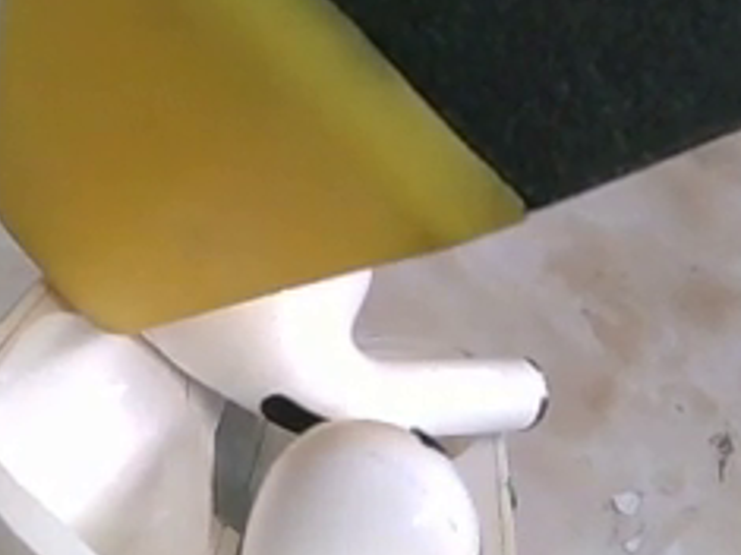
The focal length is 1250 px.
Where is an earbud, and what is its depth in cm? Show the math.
Pixel: (361, 528)
Edge pixels: (241, 553), (477, 553)
Span in the image = 477 − 241 = 236 px
True span ≈ 1.5 cm
Depth = focal length × true span / span in the image = 1250 × 1.5 / 236 = 7.9 cm
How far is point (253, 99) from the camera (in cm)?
6.7
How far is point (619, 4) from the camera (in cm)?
6.0
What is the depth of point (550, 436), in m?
0.31
